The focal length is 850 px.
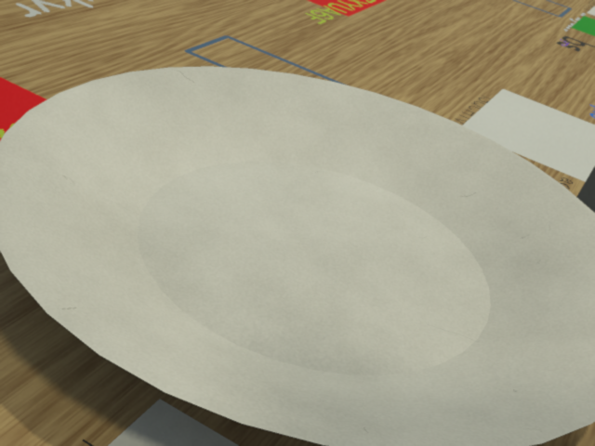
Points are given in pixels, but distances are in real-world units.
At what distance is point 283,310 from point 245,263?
0.071 ft

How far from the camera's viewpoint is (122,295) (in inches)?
8.00

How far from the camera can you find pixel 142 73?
29.0 centimetres

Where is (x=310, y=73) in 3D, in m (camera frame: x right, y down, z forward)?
(0.006, -0.067, 0.381)

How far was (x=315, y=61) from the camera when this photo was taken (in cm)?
39.5

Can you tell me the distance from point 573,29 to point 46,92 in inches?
14.47

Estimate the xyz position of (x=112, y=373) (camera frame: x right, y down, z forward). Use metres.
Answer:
(-0.043, 0.035, 0.196)

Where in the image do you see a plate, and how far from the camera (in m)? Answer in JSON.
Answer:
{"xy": [307, 257], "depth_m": 0.247}

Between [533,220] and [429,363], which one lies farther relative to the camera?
[533,220]

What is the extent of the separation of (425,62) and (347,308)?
229 millimetres

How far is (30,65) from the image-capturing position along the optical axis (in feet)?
1.063

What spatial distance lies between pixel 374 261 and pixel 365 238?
0.041 feet

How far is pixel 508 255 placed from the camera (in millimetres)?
266

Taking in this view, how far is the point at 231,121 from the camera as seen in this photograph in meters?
0.296

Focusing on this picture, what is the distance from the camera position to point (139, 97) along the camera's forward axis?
0.282 metres

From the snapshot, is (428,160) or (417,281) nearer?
(417,281)

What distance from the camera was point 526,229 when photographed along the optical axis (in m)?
0.274

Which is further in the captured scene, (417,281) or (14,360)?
(417,281)
